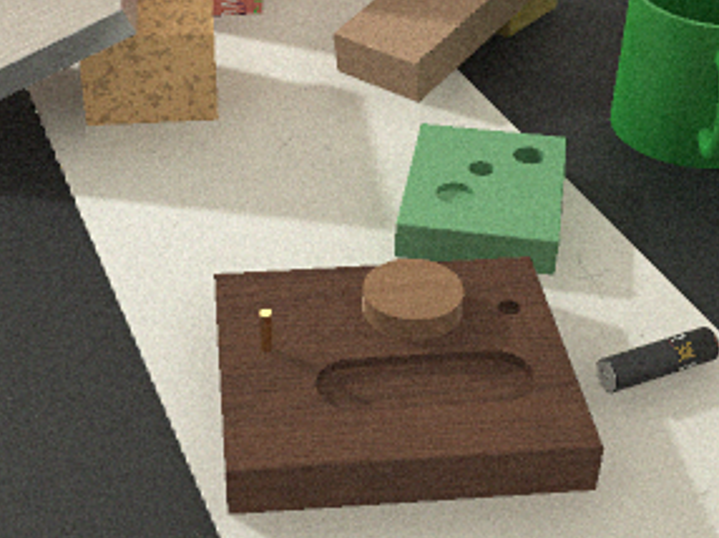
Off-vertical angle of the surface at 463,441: 90°
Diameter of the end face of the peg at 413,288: 4.0 cm
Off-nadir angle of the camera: 53°
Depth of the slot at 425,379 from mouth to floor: 0.5 cm
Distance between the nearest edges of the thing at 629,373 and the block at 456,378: 1.6 cm
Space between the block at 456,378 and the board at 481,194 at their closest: 1.8 cm
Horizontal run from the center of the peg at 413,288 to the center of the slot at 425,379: 4.3 cm
